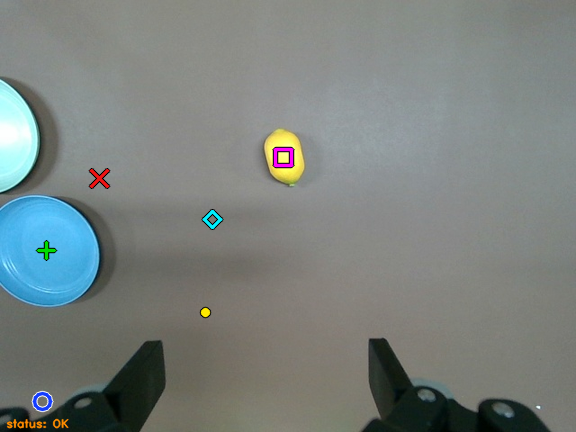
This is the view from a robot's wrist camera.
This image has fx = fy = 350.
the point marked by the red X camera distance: 24.0 inches.
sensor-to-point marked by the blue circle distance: 26.9 inches.
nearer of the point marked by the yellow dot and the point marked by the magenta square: The point marked by the magenta square.
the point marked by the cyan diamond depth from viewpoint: 24.2 inches.
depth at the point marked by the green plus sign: 24.5 inches.
